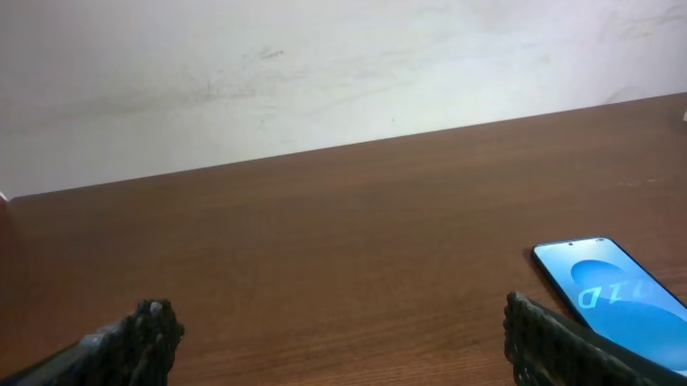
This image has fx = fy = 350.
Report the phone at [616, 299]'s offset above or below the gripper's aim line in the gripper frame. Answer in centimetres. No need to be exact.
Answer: 12 centimetres down
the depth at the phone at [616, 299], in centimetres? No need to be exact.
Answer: 27 centimetres
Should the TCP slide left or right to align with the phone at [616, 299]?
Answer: Right
